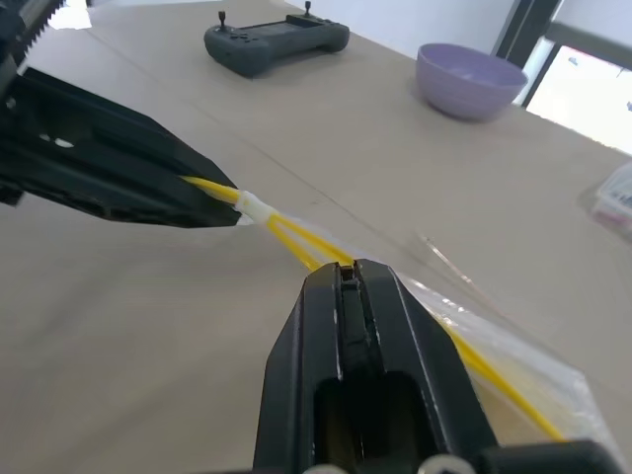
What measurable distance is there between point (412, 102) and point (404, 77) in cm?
7.9

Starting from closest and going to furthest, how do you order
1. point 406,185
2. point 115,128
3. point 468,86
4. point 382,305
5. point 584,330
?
point 382,305 < point 115,128 < point 584,330 < point 406,185 < point 468,86

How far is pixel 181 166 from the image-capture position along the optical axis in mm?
136

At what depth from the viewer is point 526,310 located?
25.9 centimetres

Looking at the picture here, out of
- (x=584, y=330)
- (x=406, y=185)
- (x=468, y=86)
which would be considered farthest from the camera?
(x=468, y=86)

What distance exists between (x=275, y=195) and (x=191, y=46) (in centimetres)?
27.5

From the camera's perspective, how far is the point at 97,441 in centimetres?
14.8

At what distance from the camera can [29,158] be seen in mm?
119

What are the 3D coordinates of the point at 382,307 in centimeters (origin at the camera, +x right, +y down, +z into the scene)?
(1.3, 1.3, 6.9)

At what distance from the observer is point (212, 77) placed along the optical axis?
402 millimetres

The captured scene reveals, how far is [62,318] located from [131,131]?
0.342ft

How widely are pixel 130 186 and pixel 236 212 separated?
0.137 feet

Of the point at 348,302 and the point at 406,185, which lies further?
the point at 406,185

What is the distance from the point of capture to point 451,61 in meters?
0.481

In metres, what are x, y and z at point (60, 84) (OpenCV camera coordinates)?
(-0.079, -0.048, 0.121)

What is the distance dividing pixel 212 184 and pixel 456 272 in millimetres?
194

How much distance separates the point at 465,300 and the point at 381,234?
0.235ft

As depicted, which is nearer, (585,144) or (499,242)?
(499,242)

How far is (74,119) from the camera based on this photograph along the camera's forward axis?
0.404 ft

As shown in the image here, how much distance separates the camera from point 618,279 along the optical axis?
313mm

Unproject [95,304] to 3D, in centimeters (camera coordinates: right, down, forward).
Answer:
(-10.4, 3.3, 18.6)

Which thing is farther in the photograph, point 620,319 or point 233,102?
point 233,102

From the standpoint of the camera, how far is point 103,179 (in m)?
0.126
